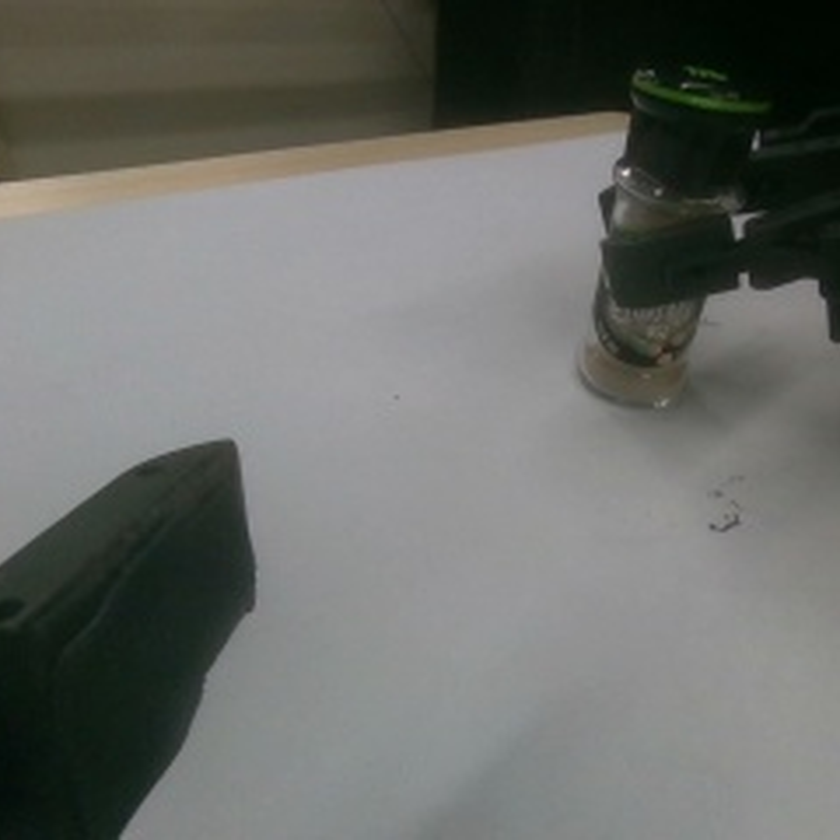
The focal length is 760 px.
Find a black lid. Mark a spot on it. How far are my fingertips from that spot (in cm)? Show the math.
Where the fingertips would meet: pixel (589, 470), depth ≈ 11.4 cm
Black lid: pixel (691, 131), depth ≈ 21.6 cm
Ahead = object depth − fingertip depth = 21.6 − 11.4 = 10.2 cm
Right of the fingertips ≈ 3.8 cm
Down from the fingertips ≈ -9.0 cm
Straight-line distance = √(ahead² + right² + down²) = √(10.2² + 3.8² + (-9.0)²) = 14.1 cm
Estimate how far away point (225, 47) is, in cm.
140.5
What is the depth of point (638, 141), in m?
0.229
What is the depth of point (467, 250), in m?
0.364
